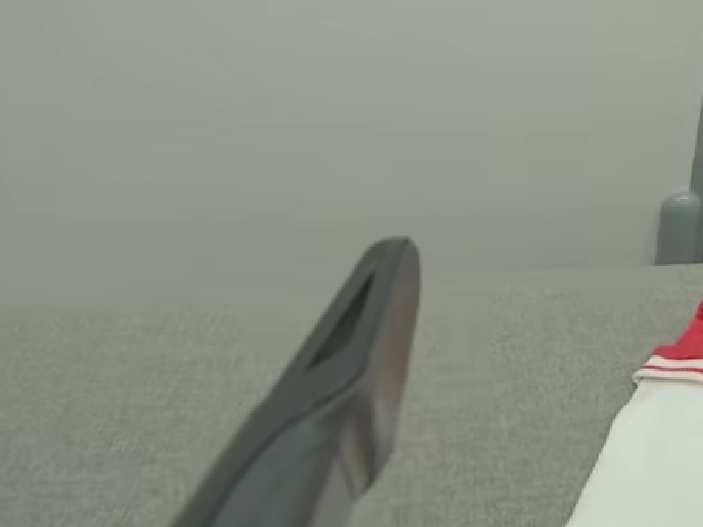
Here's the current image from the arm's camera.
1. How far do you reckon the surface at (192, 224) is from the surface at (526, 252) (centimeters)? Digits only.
29.3
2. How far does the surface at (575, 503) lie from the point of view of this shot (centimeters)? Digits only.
24.8
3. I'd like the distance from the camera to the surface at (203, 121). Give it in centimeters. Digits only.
66.7
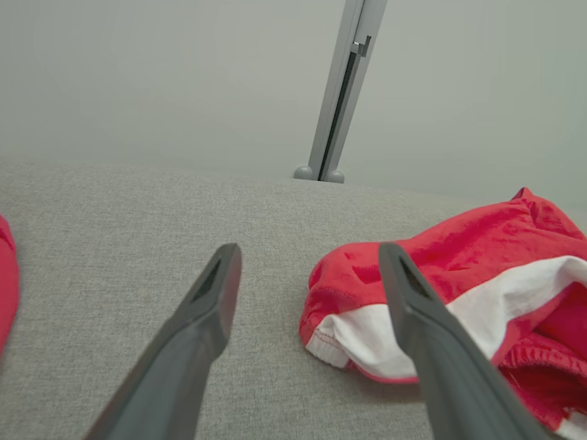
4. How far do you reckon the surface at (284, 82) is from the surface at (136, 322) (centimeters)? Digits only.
53.1
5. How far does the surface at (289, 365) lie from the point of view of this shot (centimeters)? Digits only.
18.1
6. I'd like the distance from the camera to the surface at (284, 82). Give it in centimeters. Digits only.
62.3
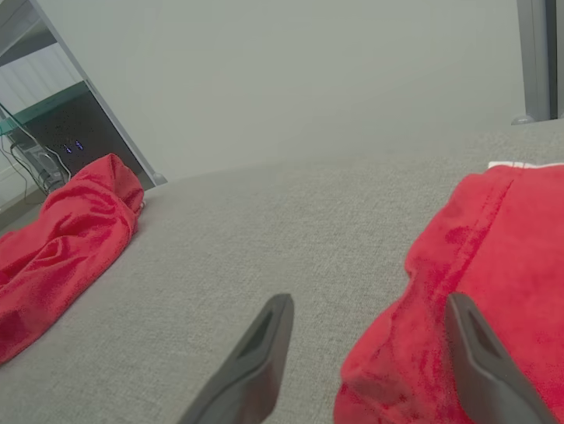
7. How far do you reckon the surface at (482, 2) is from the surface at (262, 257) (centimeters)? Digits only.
49.6
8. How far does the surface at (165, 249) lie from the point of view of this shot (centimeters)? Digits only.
34.9
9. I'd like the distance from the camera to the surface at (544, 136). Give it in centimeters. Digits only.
25.0
